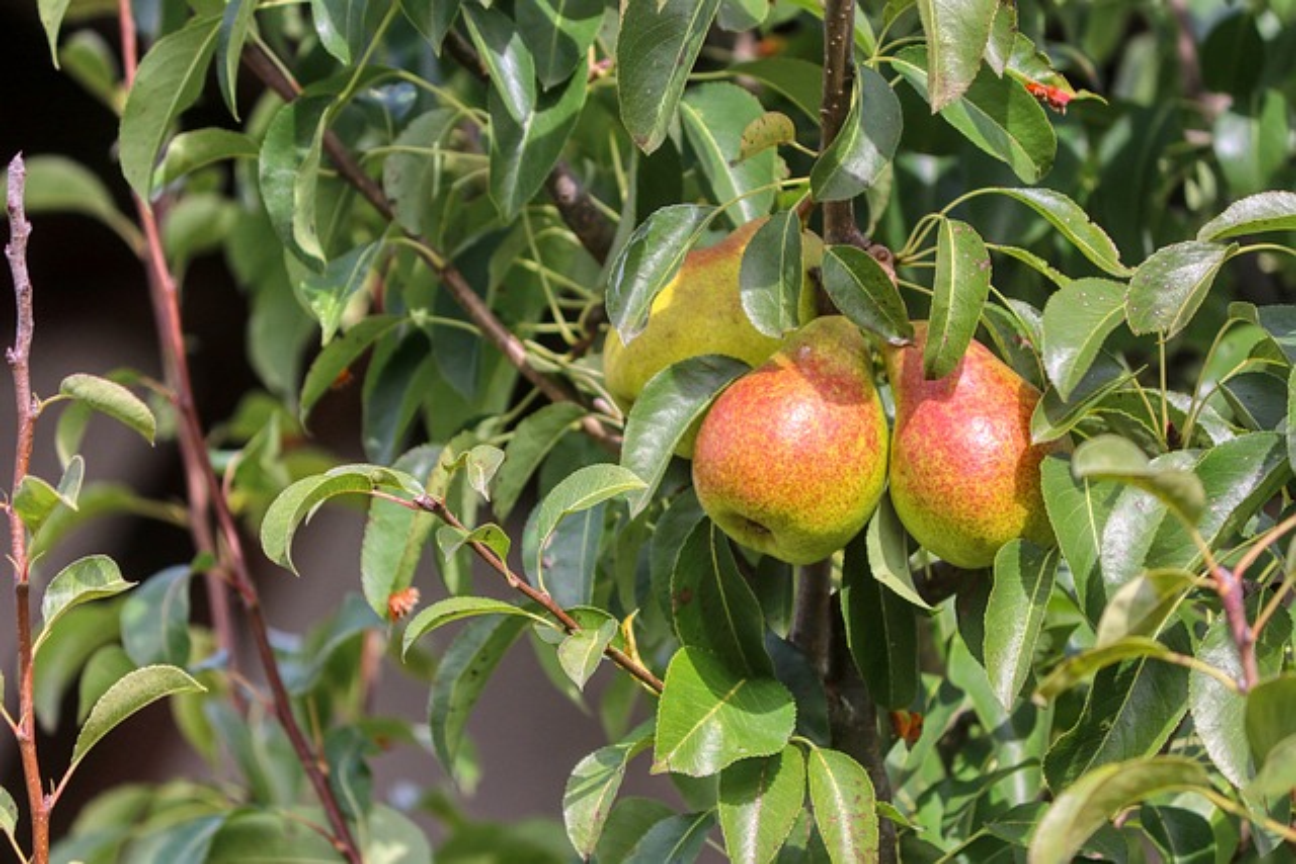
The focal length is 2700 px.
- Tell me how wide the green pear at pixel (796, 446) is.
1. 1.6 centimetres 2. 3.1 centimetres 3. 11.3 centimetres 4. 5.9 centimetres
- 4.
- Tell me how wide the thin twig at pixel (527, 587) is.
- 0.4 centimetres
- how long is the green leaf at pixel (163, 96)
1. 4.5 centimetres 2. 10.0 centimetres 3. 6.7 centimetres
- 3.
